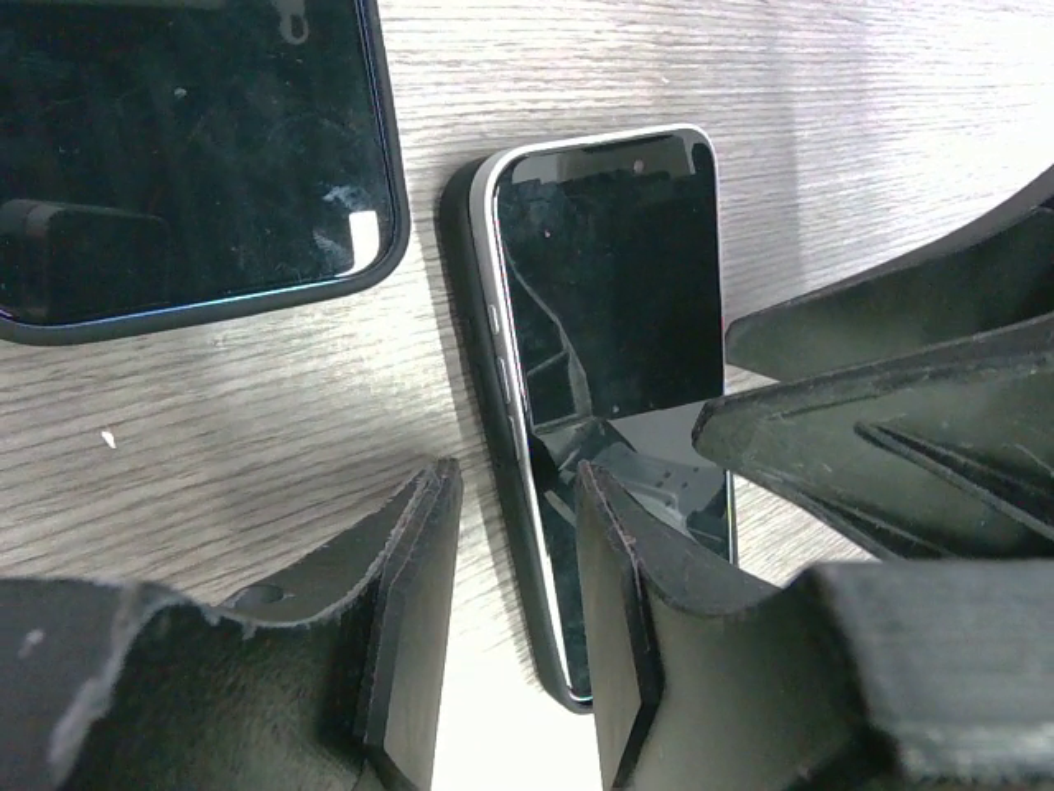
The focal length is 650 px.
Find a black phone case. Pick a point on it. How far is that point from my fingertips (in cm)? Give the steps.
Where the fingertips would meet: pixel (514, 478), depth ≈ 14.9 cm
Black phone case: pixel (455, 229), depth ≈ 14.0 cm
Forward = object depth − fingertip depth = 14.0 − 14.9 = -0.9 cm
Right of the fingertips ≈ -1.3 cm
Down from the fingertips ≈ -5.5 cm
Straight-line distance = √(forward² + right² + down²) = √((-0.9)² + (-1.3)² + (-5.5)²) = 5.7 cm
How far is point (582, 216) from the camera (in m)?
0.146
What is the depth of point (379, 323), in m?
0.139
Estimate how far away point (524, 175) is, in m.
0.136
